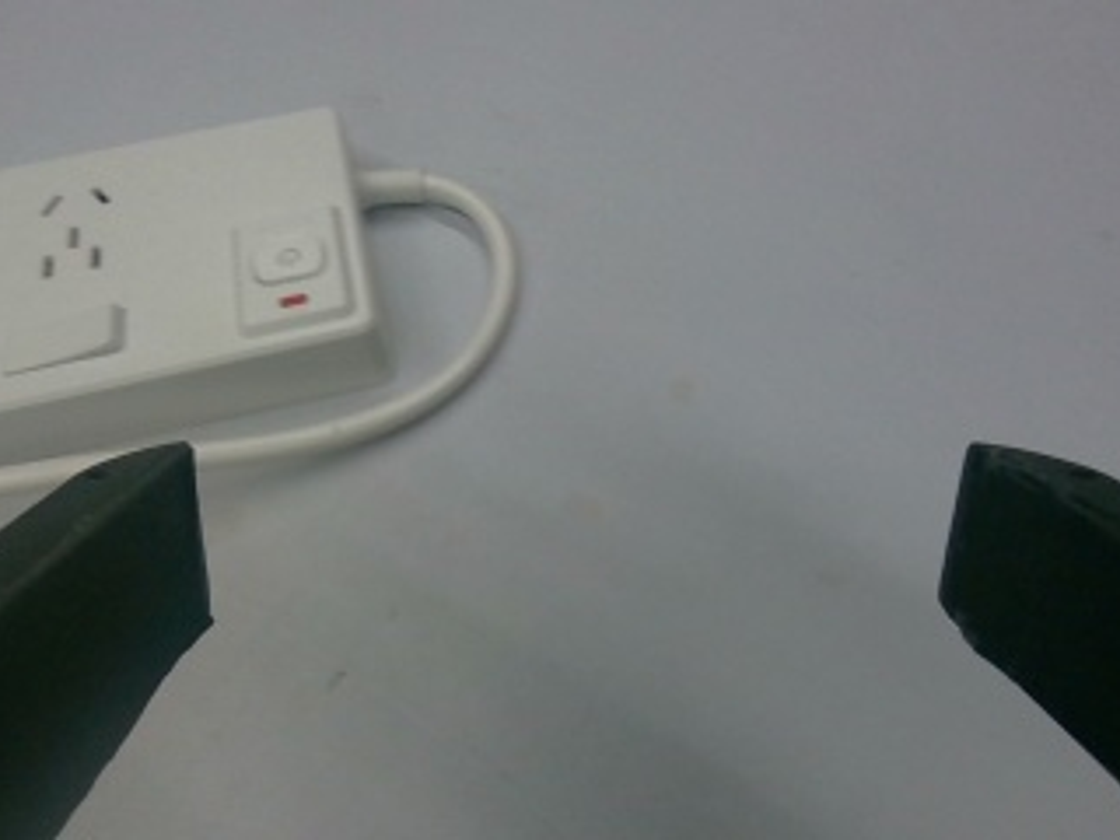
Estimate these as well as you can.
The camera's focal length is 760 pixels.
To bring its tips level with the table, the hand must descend 0.074 m.
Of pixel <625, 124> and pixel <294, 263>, pixel <625, 124> is lower.
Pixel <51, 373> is 0.025 m above the table.
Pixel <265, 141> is 0.025 m above the table.
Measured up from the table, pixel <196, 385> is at 0.018 m.
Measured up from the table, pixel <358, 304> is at 0.026 m.
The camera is 0.176 m above the table.
